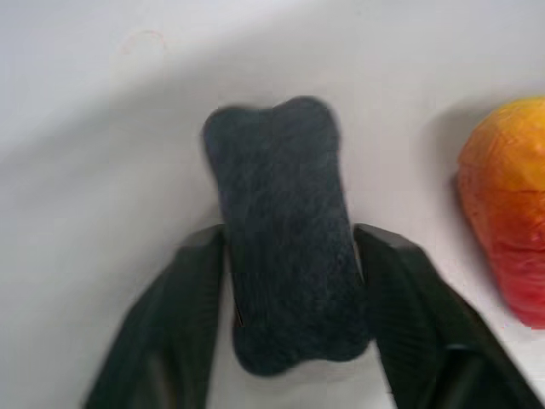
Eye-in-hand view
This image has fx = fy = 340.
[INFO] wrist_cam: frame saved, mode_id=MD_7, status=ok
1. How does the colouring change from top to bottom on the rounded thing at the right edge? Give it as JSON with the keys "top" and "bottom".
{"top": "yellow-orange", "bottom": "red"}
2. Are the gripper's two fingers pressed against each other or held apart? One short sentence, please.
The two fingers are held apart, with a dark object between them.
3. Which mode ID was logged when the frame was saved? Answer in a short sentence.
The logged mode ID was MD_7.
4. I'd like the distance from the camera to pixel (518,327). In mm, please. Format: JSON
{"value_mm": 111}
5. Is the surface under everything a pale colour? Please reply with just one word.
Yes
